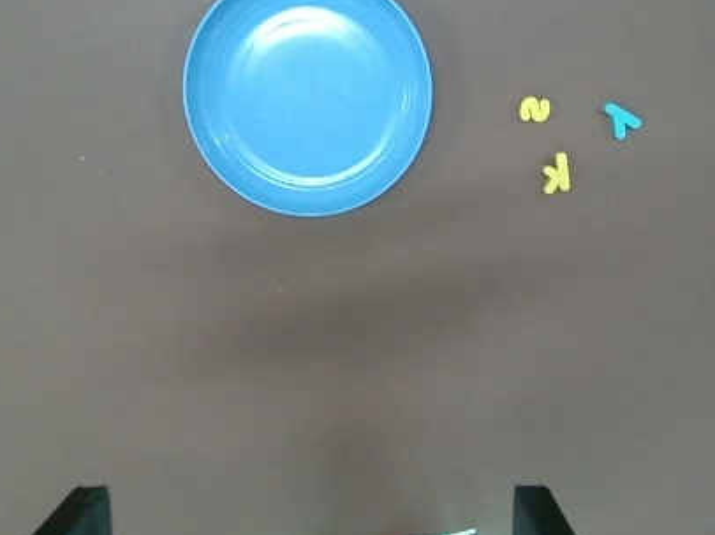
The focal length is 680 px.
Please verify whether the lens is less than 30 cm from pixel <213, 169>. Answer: nope
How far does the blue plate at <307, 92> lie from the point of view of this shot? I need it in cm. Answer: ~55.5 cm
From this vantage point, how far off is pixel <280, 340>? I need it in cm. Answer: ~63.2 cm
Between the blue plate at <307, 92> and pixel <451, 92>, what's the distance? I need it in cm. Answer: ~12.0 cm
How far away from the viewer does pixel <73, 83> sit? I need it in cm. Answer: ~55.5 cm
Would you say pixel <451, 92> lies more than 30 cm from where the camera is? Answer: yep
